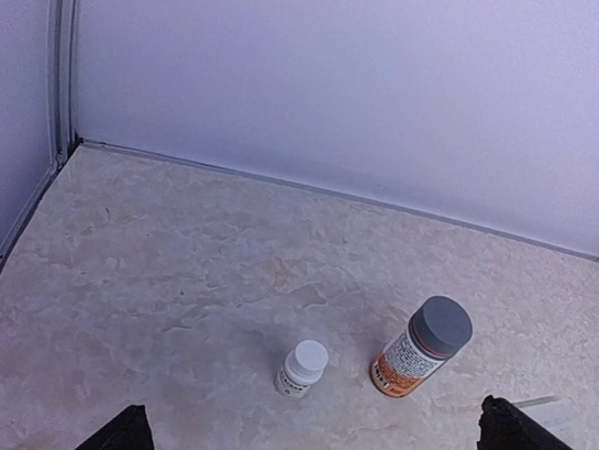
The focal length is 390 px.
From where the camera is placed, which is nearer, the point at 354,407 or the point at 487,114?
the point at 354,407

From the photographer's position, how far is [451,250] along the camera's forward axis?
22.32 inches

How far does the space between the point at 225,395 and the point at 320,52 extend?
1.343 feet

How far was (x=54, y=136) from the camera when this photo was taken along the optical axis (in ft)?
1.57

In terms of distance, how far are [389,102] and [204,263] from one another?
0.33 m

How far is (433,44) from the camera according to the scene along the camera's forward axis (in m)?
0.46

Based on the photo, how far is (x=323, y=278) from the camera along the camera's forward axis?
1.471 ft

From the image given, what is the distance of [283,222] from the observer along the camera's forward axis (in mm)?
498

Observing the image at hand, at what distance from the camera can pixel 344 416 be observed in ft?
1.07

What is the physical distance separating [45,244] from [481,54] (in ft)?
1.96

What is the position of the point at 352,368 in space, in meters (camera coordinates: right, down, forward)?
(0.052, 0.142, 0.368)

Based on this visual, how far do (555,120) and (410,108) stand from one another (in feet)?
0.88

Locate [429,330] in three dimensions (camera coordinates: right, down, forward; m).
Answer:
(0.104, 0.085, 0.293)

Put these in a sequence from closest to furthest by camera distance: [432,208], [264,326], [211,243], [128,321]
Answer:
[128,321] < [264,326] < [211,243] < [432,208]

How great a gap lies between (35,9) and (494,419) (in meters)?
0.53

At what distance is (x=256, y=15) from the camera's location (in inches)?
16.84

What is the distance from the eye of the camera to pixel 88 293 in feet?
1.11

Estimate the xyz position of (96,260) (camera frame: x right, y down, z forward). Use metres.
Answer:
(-0.213, 0.035, 0.368)

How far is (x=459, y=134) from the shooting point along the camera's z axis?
55.3cm

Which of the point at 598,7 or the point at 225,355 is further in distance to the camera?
the point at 598,7

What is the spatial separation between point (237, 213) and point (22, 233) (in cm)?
26.5

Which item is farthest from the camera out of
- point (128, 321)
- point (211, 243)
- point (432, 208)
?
point (432, 208)
